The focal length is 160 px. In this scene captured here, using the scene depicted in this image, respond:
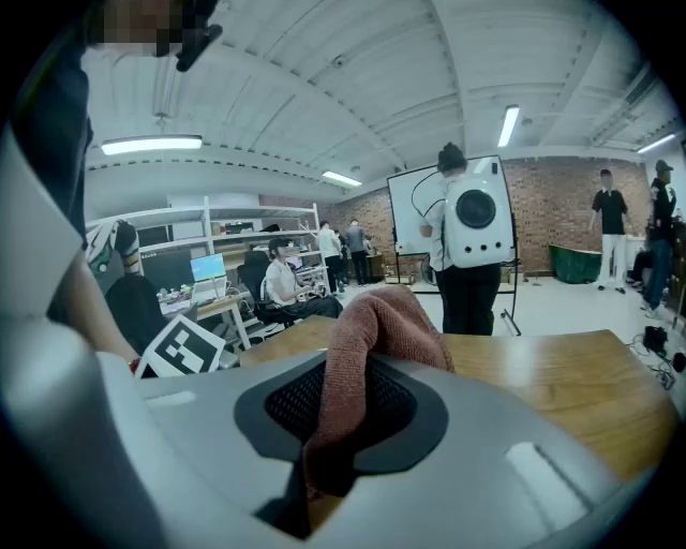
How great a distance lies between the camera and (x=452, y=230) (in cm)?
71.6

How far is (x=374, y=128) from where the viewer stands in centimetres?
210.1

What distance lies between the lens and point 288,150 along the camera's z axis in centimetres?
247.9

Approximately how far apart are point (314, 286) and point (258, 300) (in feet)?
1.952

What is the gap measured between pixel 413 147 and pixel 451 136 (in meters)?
0.784

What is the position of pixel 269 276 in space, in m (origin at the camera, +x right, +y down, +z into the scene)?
(-0.752, 0.042, 1.521)

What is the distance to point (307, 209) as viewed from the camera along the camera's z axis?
9.798 feet

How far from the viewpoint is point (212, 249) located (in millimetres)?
1771

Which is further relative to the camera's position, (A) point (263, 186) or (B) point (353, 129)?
(A) point (263, 186)

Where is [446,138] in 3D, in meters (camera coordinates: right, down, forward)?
(1.902, -2.505, 2.236)

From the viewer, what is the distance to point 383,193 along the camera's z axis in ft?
12.804

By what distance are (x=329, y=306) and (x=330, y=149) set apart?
292.1 centimetres

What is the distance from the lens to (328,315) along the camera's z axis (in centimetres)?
148.7

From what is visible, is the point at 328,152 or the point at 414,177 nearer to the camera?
the point at 414,177

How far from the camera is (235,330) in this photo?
168.9 centimetres

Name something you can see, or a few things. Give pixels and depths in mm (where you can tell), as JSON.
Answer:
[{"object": "reddish-brown cloth", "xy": [369, 343], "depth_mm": 96}, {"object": "whiteboard", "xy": [419, 198]}]

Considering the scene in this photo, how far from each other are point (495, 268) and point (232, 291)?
2.817 metres

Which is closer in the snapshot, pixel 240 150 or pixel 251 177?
pixel 240 150
